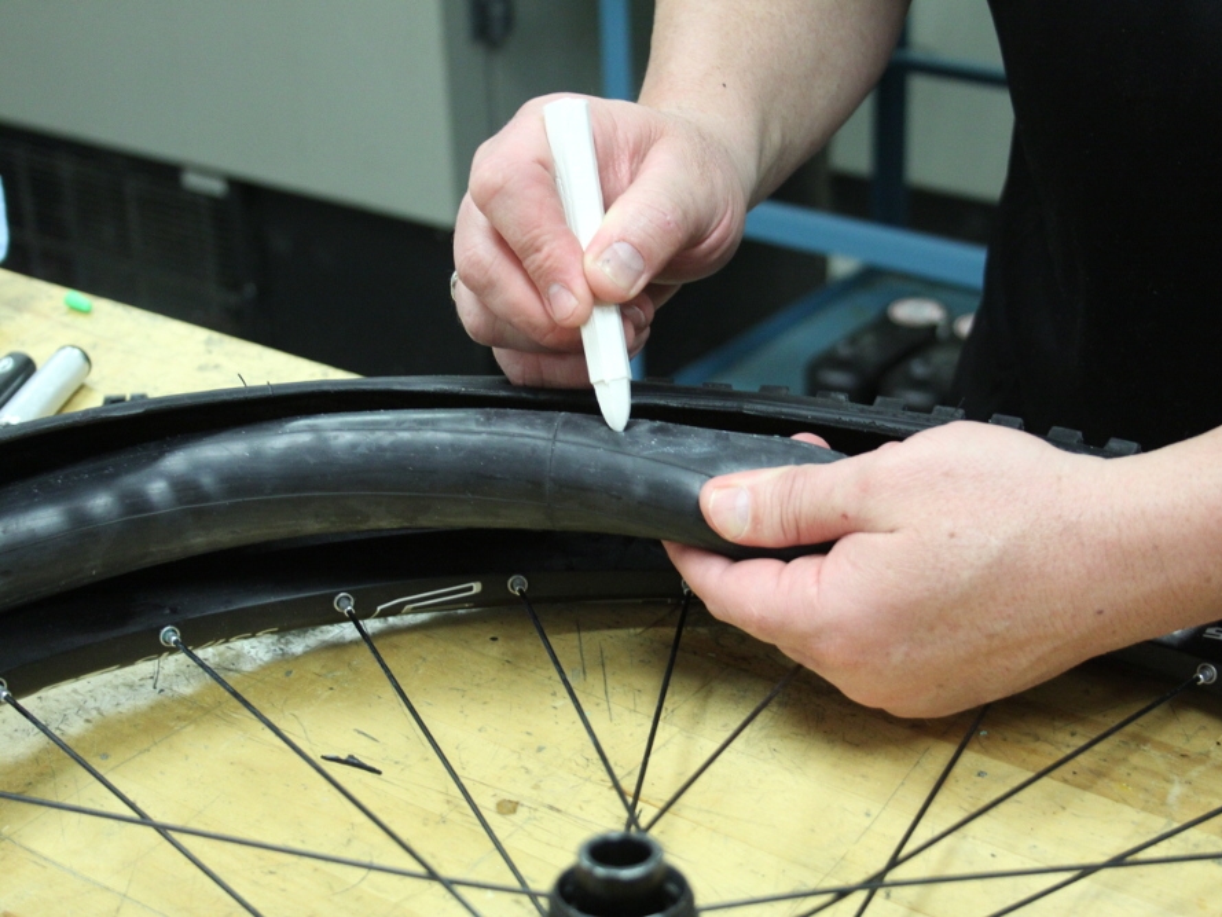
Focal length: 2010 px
Okay, and how long is the white crayon marker at (x=586, y=226) (cm)?
Answer:
11.5
Give me the range from the camera to the white crayon marker at (x=586, y=226). Answer in cm.
Answer:
69.4
